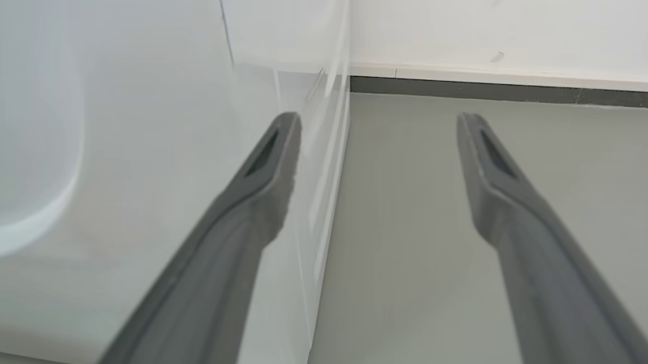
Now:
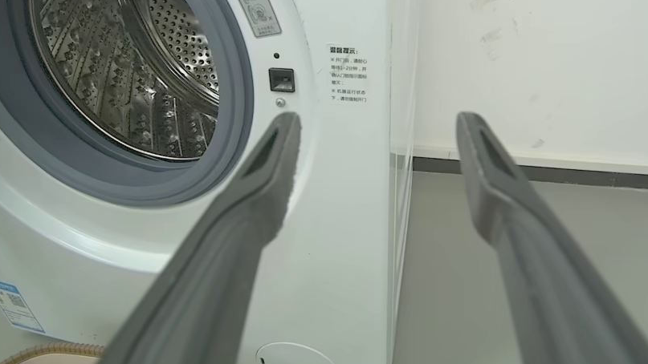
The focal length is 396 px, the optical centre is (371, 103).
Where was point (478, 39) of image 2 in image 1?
out of view
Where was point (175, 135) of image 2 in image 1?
hidden
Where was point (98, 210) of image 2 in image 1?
out of view
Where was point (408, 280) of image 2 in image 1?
[340, 223]
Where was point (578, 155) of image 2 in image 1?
[542, 69]
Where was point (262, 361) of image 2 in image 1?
hidden
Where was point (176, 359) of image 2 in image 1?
on the gripper
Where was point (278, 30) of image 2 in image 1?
out of view
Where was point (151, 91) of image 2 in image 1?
out of view
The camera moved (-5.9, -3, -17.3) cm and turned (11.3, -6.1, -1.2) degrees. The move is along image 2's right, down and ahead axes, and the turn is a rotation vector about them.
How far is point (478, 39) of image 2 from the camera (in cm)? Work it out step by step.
Match in image 1: out of view, so can't triangulate
Depth ≈ 90.7 cm
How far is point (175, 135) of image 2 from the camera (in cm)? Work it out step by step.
Match in image 1: hidden, so can't triangulate
Depth ≈ 74.2 cm
